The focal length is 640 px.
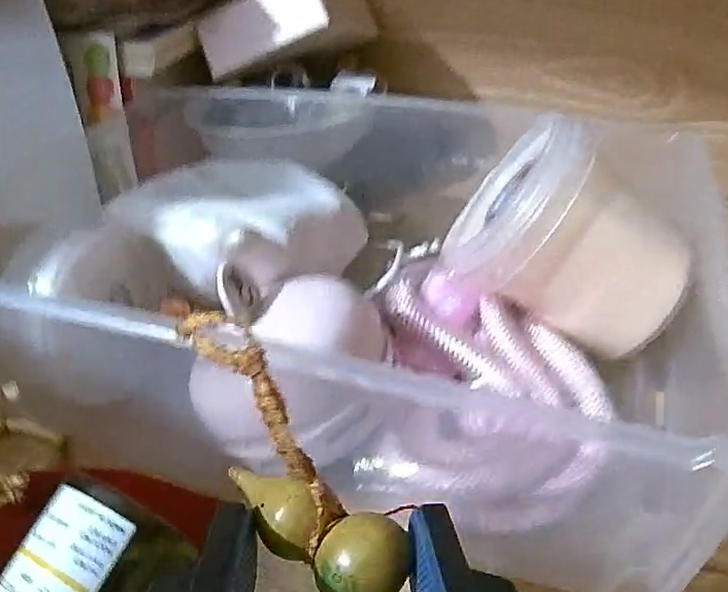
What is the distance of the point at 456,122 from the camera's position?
251mm

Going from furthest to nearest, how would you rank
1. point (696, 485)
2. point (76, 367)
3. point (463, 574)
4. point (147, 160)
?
1. point (147, 160)
2. point (76, 367)
3. point (696, 485)
4. point (463, 574)

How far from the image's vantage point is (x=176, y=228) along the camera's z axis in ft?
0.67

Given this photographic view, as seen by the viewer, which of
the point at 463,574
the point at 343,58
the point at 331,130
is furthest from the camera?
the point at 343,58

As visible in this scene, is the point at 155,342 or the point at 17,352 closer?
the point at 155,342

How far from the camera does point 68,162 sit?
0.25 metres

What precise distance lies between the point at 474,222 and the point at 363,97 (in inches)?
3.13

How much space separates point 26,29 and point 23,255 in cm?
14.6

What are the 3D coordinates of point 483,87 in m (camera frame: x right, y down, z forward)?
(0.070, -0.122, 0.355)

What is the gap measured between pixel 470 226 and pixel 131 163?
0.545 feet

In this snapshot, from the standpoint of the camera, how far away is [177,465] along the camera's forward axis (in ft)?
0.64

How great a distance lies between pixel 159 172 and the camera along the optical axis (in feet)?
1.02

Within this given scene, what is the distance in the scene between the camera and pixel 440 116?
0.25 meters

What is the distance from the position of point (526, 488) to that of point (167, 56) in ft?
0.87

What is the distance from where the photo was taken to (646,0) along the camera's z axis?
29.5 cm

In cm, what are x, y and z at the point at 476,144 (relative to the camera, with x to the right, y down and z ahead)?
(4.6, -6.2, 25.5)

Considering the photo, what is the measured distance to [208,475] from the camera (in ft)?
0.63

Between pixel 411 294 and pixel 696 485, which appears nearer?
pixel 696 485

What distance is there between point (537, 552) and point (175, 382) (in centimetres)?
10.6

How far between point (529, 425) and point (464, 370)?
3.17 inches

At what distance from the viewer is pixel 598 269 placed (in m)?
0.18

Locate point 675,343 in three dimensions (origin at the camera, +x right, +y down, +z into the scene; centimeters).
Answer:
(10.3, 1.3, 19.3)

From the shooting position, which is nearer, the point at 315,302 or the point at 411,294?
the point at 315,302
